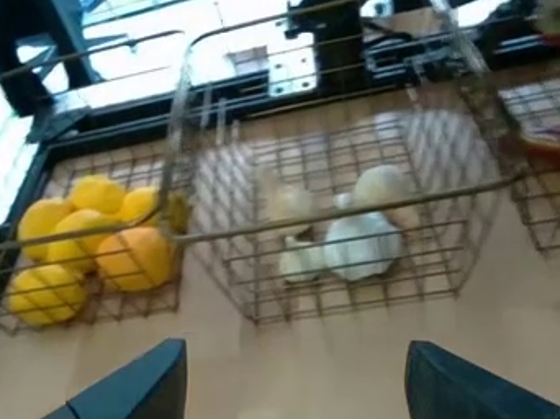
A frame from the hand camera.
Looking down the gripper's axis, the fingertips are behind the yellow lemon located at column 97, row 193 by 390 millimeters.
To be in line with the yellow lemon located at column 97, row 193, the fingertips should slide 157 millimeters to the left.
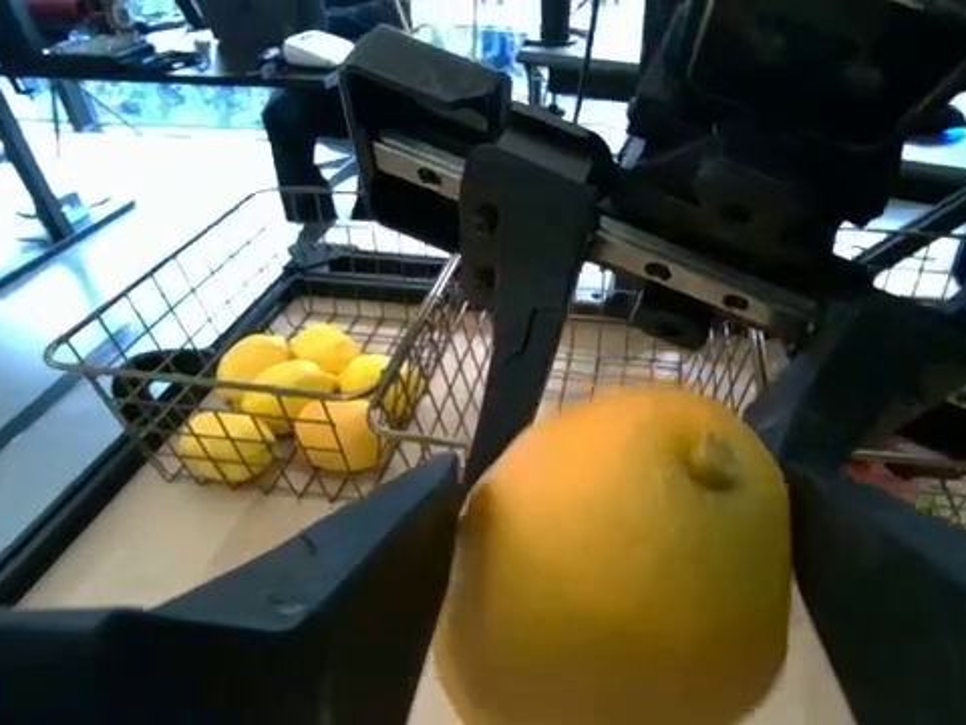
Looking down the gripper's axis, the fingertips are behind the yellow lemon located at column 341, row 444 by 310 millimeters.
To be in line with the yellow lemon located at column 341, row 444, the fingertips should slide 168 millimeters to the left.
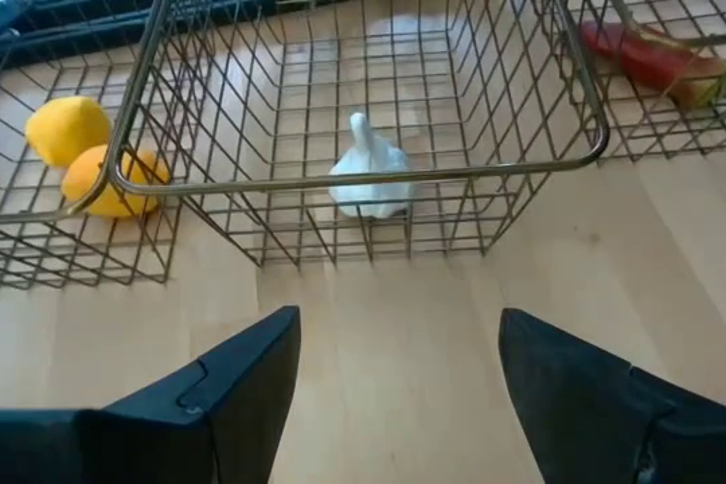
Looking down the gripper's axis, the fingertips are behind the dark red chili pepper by 257 millimeters.
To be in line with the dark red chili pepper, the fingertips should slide 211 millimeters to the right.
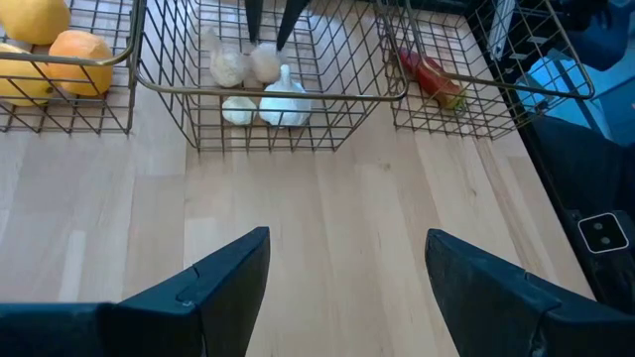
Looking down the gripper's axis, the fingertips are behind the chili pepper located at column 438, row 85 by 355 millimeters.
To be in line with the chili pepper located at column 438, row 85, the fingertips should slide 147 millimeters to the right.
